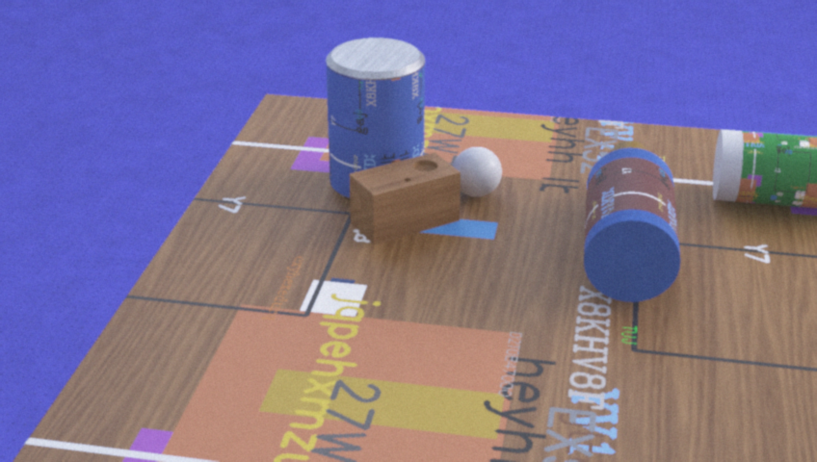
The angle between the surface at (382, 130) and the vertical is 0°.
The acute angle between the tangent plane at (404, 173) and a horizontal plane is 1°.
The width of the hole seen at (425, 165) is 2 centimetres.
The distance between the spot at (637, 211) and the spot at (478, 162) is 16 centimetres.
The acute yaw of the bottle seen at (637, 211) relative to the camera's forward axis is 8°.
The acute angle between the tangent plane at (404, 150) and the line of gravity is 0°.
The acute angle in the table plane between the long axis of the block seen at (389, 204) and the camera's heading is 60°.
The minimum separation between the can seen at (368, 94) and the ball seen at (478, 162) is 2 centimetres.
